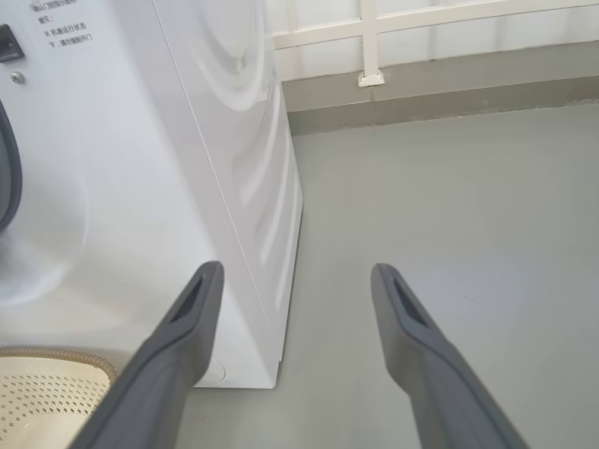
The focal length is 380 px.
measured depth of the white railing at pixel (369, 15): 0.916 m
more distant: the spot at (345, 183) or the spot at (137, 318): The spot at (345, 183)
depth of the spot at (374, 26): 0.935 m
